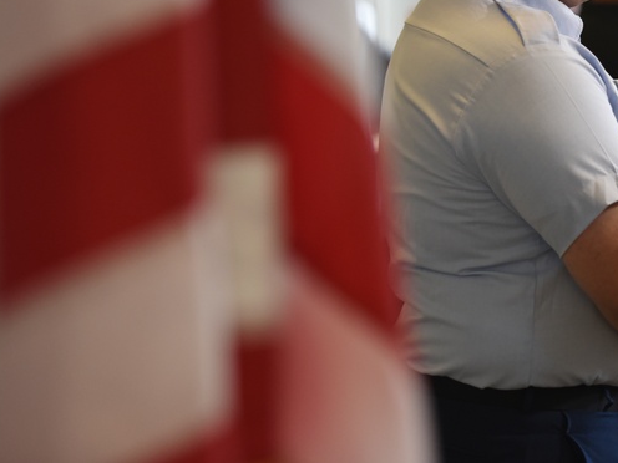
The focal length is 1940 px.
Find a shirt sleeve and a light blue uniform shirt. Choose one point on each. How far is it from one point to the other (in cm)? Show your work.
Shirt sleeve: pixel (553, 142), depth ~ 235.2 cm
Light blue uniform shirt: pixel (507, 182), depth ~ 237.4 cm
Offset in the image plane ~ 7.6 cm
Depth offset = 237.4 - 235.2 = 2.2 cm
Total distance = sqrt(offset in the image plane**2 + depth offset**2) = sqrt(7.6**2 + 2.2**2) = 7.9 cm
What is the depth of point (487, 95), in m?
2.384
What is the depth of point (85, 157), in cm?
142.9
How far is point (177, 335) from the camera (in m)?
1.433
